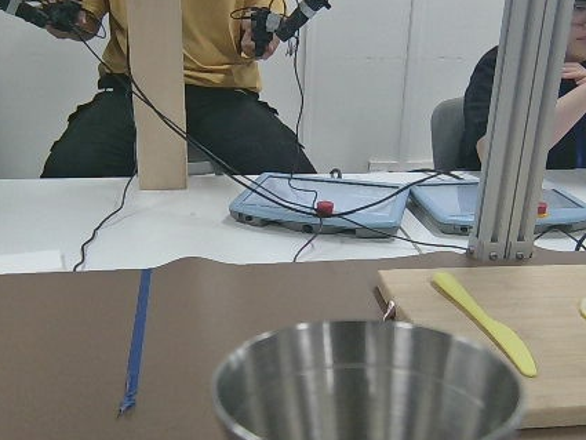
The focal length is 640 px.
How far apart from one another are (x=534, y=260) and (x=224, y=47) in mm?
1147

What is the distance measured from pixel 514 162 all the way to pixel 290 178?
624 mm

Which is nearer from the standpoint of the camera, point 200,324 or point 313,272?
point 200,324

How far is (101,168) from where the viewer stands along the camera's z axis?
1415mm

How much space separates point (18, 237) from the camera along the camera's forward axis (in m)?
1.03

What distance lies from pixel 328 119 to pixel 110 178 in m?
1.44

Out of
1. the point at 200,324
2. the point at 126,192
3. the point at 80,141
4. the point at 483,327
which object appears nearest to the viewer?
the point at 483,327

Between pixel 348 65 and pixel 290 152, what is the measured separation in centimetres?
113.0

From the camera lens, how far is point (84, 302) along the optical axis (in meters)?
0.62

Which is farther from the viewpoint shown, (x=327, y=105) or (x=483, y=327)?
(x=327, y=105)

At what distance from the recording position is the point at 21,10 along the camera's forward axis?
1285 millimetres

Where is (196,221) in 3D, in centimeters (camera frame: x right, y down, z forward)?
(-16.8, 0.3, 111.7)

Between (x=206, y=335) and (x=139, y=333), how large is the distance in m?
0.06

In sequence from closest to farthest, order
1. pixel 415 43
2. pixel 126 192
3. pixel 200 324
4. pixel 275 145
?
pixel 200 324
pixel 126 192
pixel 275 145
pixel 415 43

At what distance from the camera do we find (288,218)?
107.1 centimetres

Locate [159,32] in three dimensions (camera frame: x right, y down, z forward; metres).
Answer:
(-0.245, -0.344, 1.188)

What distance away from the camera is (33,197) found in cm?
121.3

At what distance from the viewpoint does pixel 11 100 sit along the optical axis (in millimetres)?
2359

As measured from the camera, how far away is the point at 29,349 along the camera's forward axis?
0.54 metres

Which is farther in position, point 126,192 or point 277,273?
point 126,192

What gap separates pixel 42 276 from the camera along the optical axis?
2.199 ft

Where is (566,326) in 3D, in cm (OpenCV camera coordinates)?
(24.0, 9.3, 55.9)

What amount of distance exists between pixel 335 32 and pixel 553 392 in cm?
222.3
